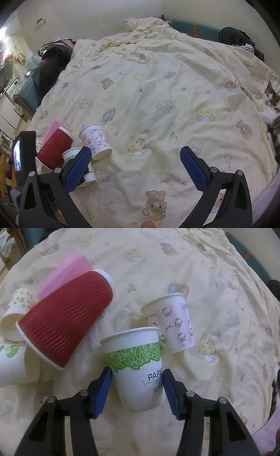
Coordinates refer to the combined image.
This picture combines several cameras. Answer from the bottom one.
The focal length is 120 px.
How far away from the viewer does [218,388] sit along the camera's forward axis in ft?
0.585

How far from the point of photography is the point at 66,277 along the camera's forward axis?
12.1 centimetres

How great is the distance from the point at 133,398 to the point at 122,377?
2.4 cm

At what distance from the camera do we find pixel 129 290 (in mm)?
192

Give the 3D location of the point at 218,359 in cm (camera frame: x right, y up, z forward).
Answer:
(15.8, -3.5, 19.5)

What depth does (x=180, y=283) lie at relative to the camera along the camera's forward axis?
22.0 centimetres

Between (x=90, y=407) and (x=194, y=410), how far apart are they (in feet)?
0.223

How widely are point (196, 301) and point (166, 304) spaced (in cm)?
12.5

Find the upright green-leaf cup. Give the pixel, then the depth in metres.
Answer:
[136, 367], 0.102 metres

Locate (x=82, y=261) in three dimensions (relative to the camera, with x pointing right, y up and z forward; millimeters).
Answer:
(-87, 123, 131)

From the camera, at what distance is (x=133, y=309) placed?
0.183 meters

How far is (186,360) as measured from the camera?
0.585 feet

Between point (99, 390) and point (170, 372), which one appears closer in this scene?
point (99, 390)

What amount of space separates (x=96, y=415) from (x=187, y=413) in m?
0.060

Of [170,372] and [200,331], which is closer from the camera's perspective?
[170,372]

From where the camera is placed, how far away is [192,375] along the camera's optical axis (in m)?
0.172

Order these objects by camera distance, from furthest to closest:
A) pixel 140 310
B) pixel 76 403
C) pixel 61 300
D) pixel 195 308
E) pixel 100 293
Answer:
pixel 195 308 > pixel 140 310 > pixel 100 293 > pixel 61 300 > pixel 76 403

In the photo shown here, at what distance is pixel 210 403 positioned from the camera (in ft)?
0.218
